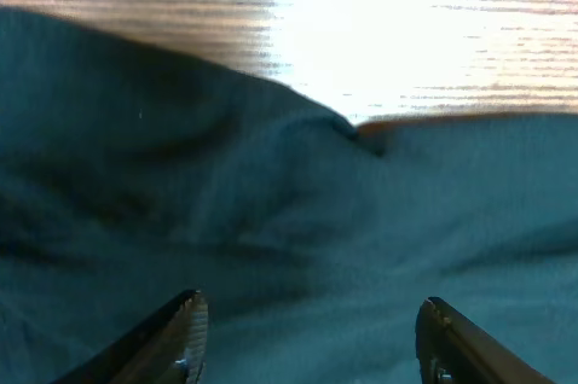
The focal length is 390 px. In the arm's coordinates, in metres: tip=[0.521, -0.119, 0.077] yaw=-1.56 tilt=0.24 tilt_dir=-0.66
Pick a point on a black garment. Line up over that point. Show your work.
Black garment: at (142, 176)
Going straight down, the gripper lands at: (286, 201)
Offset right in the image ≈ -0.059 m
Offset up in the image ≈ 0.013 m
Image right, in the arm's axes = (cos(yaw), sin(yaw)) = (cos(-1.56), sin(-1.56)) = (0.011, -1.000)
Image up, in the arm's axes = (-sin(yaw), cos(yaw)) = (1.000, 0.011)
Move = offset right * image right + offset up * image up = -0.059 * (0.011, -1.000) + 0.013 * (1.000, 0.011) = (0.012, 0.059) m
New position = tip + move = (0.521, -0.119) + (0.012, 0.059) = (0.533, -0.060) m
Length of the move = sqrt(0.012^2 + 0.059^2) = 0.060 m
Already lined up (within 0.02 m)? 0.060 >= 0.02, so no
